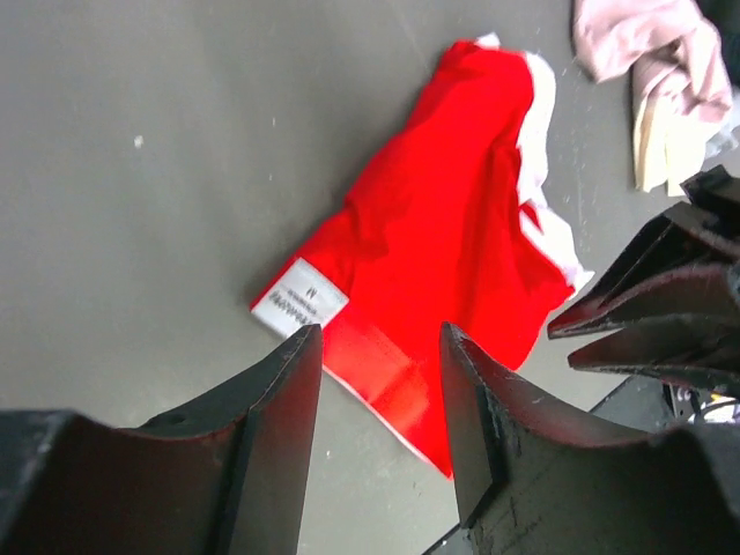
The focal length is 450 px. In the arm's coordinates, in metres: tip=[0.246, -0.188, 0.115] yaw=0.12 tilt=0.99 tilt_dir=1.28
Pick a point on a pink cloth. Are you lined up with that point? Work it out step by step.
Pink cloth: pixel (672, 45)
Where the gripper would land if lowered straight down: (290, 318)
Offset right in the picture ≈ 0.310 m
Offset up in the picture ≈ 0.206 m
Picture right, in the arm's axes = (cos(yaw), sin(yaw)) = (cos(0.12), sin(0.12)) = (0.993, 0.120)
Picture up, in the arm's axes = (-sin(yaw), cos(yaw)) = (-0.120, 0.993)
Move = offset right · picture right + offset up · picture up = 0.310 · (0.993, 0.120) + 0.206 · (-0.120, 0.993) = (0.283, 0.242) m
New position = tip + move = (0.246, -0.188) + (0.283, 0.242) = (0.529, 0.054) m
Distance to move = √(0.283² + 0.242²) = 0.372 m
Lined up (within 0.02 m)? 0.372 ≥ 0.02, so no
